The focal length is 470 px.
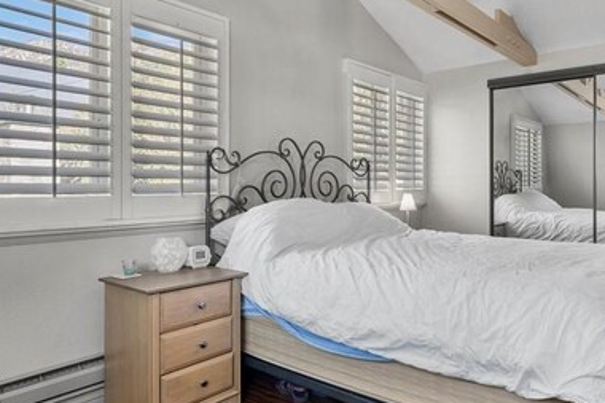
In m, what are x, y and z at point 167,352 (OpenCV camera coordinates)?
(-0.59, 0.68, 2.26)

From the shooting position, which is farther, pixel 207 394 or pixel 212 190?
pixel 212 190

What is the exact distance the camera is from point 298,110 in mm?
3749

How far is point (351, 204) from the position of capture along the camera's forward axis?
10.5ft

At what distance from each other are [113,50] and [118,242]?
1031 millimetres

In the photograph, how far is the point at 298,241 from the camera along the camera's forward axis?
8.78ft

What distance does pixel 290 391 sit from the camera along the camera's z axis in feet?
8.85

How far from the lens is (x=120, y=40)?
2.66 m

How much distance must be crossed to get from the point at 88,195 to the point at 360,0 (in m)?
3.04

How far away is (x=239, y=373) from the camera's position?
8.32ft

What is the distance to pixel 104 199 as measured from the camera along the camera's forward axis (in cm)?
262

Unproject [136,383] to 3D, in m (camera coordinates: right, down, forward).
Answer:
(-0.74, 0.83, 2.30)

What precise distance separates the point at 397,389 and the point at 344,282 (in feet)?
1.69

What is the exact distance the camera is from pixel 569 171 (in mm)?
4000

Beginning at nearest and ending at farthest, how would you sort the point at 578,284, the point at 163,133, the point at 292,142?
the point at 578,284
the point at 163,133
the point at 292,142

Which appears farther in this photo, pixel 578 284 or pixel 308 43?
pixel 308 43

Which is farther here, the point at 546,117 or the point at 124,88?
the point at 546,117

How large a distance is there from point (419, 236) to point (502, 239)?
21.9 inches

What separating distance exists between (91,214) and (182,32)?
47.2 inches

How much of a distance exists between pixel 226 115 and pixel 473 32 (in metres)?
1.90

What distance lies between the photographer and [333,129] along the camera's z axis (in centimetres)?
405

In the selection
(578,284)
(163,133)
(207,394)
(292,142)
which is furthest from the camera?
(292,142)

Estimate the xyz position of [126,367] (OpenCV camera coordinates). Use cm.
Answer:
(-80, 77, 235)
